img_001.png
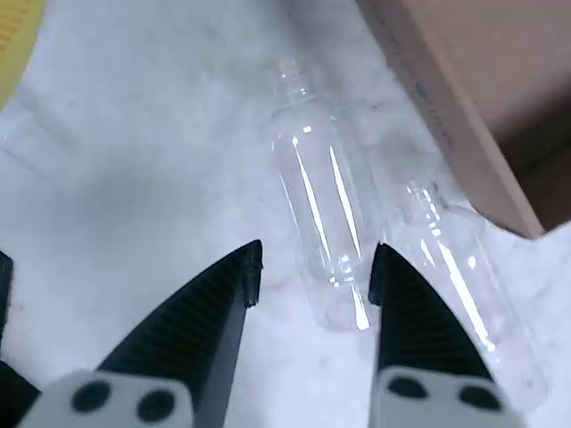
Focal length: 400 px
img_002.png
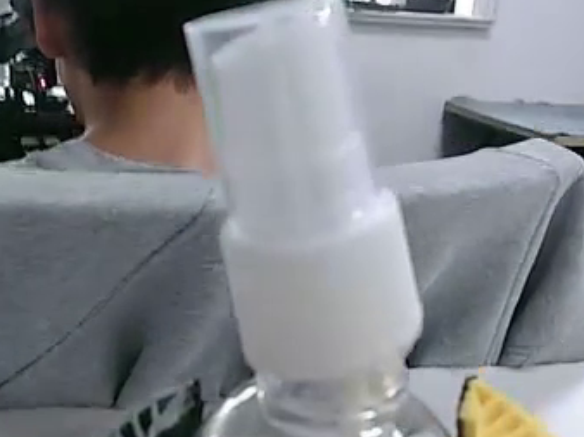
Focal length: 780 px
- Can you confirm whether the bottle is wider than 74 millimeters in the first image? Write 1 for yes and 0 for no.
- 0
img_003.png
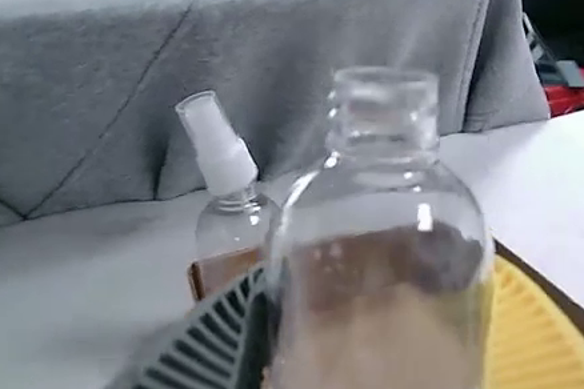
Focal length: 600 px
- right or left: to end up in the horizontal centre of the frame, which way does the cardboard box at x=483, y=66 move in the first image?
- left
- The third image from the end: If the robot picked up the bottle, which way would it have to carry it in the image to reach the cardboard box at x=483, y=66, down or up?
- up
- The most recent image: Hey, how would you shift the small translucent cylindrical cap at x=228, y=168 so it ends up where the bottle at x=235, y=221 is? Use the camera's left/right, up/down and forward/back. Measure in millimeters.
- 1 millimeter right; 25 millimeters down; 12 millimeters forward
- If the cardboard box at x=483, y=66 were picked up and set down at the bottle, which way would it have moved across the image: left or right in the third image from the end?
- left
